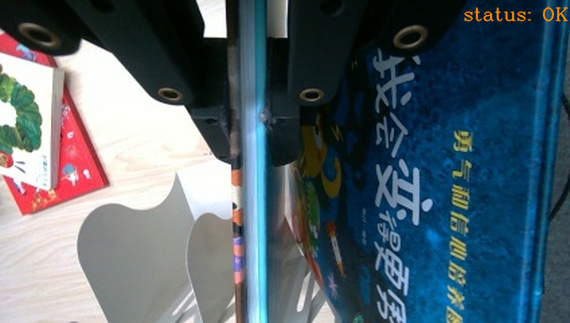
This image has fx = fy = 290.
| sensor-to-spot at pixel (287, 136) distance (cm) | 9 |
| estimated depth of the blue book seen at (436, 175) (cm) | 11 |
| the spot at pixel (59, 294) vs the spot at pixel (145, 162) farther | spot at pixel (59, 294) |
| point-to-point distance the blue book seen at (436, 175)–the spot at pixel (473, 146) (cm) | 2 |
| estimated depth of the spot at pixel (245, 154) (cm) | 9 |
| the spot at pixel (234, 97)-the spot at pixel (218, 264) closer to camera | spot at pixel (234, 97) |
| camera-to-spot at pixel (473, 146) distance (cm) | 9 |
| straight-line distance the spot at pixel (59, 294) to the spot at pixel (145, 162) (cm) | 31 |
